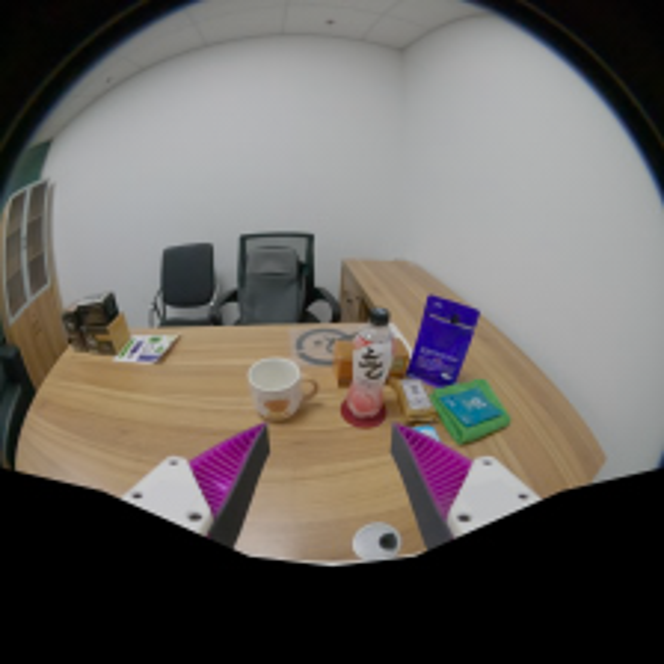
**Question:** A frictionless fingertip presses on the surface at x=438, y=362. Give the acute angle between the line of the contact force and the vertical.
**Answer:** about 79°

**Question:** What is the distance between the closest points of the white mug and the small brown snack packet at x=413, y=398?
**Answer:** about 16 cm

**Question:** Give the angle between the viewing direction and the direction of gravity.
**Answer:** about 60°

